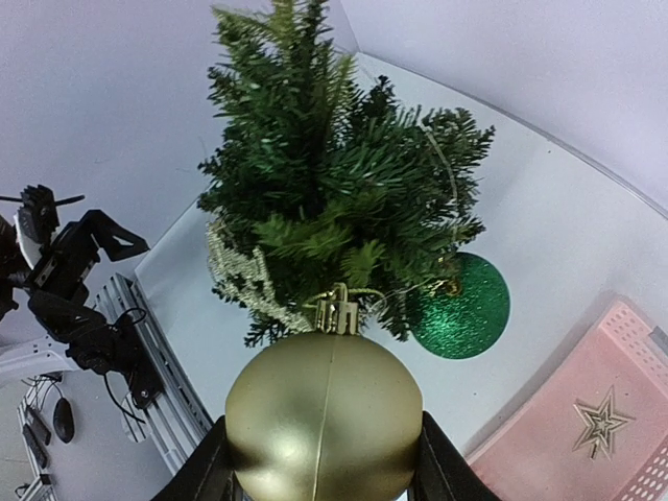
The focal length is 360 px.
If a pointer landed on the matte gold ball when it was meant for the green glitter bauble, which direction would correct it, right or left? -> right
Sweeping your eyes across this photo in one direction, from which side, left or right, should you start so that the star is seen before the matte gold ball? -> right
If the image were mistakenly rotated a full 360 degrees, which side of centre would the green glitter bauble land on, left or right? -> right
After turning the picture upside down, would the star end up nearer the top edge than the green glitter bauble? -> yes
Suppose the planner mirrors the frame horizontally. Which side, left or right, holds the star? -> left
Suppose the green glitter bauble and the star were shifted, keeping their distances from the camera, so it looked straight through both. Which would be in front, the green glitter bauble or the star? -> the green glitter bauble
